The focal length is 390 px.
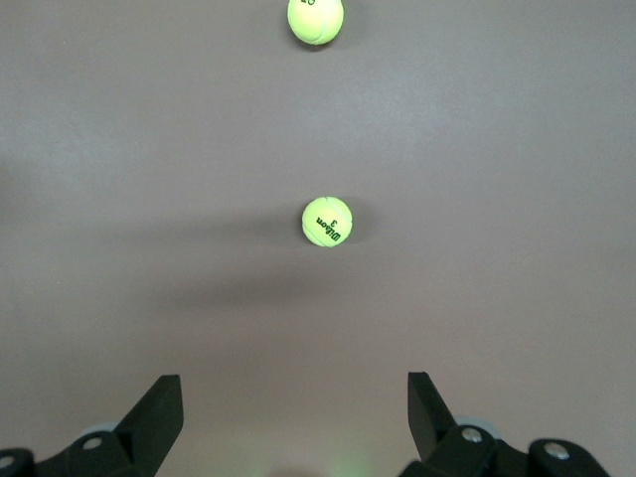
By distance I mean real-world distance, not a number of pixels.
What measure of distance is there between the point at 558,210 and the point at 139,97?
0.613 m

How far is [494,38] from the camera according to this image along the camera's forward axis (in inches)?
19.72

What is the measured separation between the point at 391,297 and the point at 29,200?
1.838 feet

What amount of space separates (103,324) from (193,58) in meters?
0.427

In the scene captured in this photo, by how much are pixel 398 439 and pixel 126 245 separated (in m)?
0.536

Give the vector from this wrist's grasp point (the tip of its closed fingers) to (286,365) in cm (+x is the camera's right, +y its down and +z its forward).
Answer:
(-4.3, 14.0, 44.9)

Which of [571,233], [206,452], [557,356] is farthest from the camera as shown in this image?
[206,452]

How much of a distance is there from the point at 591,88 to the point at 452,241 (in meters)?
0.272

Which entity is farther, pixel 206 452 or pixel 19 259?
pixel 206 452

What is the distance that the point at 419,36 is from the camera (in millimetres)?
503

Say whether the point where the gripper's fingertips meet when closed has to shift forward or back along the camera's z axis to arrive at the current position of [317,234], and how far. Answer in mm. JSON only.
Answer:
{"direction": "forward", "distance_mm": 347}

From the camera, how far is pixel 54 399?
639mm

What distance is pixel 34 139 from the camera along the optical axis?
0.548 metres

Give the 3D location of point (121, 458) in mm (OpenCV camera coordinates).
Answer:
(-51, 56, 98)

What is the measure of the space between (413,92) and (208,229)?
34.9 centimetres

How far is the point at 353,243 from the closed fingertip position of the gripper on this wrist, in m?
0.411

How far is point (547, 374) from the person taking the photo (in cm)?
60.2

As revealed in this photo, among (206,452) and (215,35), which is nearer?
(215,35)

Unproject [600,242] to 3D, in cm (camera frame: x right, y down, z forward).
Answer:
(40.8, 0.4, 55.4)

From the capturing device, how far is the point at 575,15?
19.38 inches

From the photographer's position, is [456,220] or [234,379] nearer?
[456,220]

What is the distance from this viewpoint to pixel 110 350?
0.617 m

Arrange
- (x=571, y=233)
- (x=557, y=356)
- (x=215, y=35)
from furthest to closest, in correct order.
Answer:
(x=557, y=356) → (x=571, y=233) → (x=215, y=35)

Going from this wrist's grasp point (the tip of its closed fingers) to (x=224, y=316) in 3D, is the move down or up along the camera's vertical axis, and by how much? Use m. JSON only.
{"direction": "down", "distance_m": 0.059}

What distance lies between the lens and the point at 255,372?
0.617m

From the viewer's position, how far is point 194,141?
21.34 inches

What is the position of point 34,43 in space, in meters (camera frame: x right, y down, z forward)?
(-0.389, -0.268, 0.520)
